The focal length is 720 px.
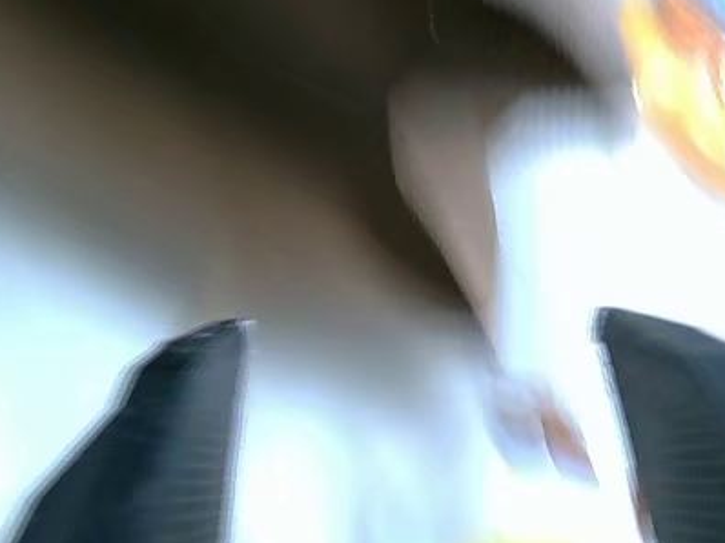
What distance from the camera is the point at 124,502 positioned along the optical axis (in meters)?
0.06

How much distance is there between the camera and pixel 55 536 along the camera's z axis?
6.3cm

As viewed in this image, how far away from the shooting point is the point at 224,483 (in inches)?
3.53

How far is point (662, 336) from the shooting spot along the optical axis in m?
0.09
